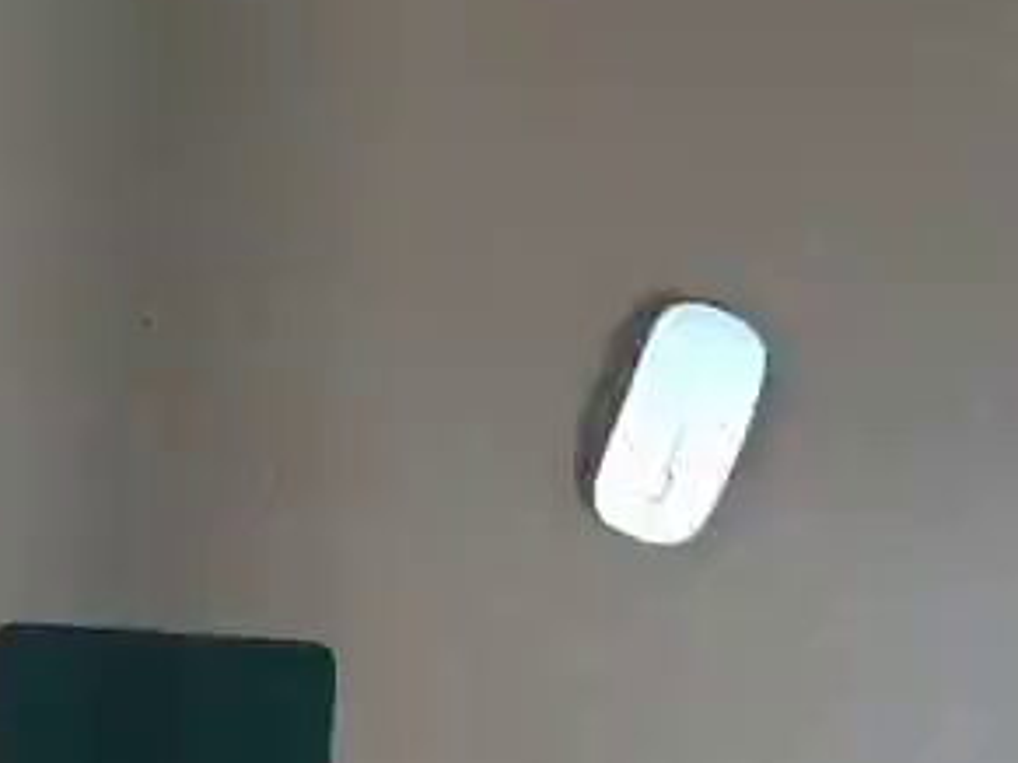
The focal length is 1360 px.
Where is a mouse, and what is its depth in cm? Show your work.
Location: (694, 390)
Edges: (630, 537), (727, 312)
Size in the image = sqrt((727 - 630)**2 + (537 - 312)**2) = 245 px
Actual size ~ 11.3 cm
Distance from the camera = focal length * actual size / size in the image = 1360 * 11.3 / 245 = 62.7 cm
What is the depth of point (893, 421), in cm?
64.5
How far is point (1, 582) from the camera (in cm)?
63.8
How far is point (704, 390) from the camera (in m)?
0.621
